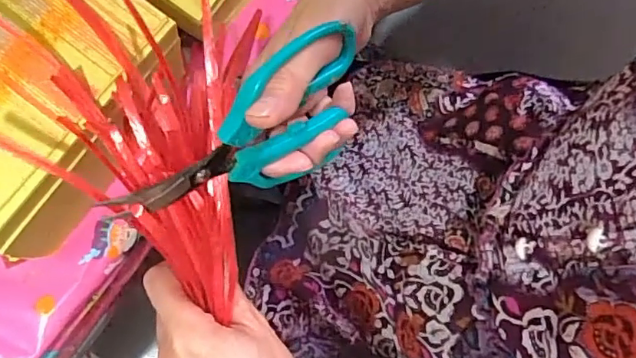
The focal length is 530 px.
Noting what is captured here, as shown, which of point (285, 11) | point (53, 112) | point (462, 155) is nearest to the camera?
point (53, 112)

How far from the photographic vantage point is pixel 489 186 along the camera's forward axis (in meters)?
0.42

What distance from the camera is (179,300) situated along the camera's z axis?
285 millimetres

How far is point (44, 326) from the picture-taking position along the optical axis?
0.35 m

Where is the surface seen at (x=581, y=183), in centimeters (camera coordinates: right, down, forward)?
(14.0, 0.1, 30.5)

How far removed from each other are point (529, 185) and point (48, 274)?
320 mm

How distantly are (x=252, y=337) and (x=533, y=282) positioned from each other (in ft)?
0.53

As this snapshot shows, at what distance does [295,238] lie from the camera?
0.55m

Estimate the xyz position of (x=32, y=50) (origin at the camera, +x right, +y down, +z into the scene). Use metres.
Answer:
(-0.160, -0.072, 0.278)

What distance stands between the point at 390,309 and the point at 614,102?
25.2cm

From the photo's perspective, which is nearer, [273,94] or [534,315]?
[273,94]

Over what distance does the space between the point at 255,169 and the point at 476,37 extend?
1.530 ft

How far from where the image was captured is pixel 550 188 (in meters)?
0.33

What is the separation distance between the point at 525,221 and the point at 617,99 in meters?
0.09

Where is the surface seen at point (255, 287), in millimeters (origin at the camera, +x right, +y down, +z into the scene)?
(-63, 107, 533)

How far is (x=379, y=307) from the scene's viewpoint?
486mm

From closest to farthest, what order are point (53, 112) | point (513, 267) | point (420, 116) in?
point (53, 112) → point (513, 267) → point (420, 116)

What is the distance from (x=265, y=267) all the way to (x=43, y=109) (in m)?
0.31

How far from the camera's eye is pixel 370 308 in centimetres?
49.1

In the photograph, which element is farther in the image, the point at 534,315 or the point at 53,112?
the point at 534,315

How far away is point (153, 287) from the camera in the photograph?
292 millimetres

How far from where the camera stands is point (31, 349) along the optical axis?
34.6cm

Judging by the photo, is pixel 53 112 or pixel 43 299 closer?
pixel 53 112
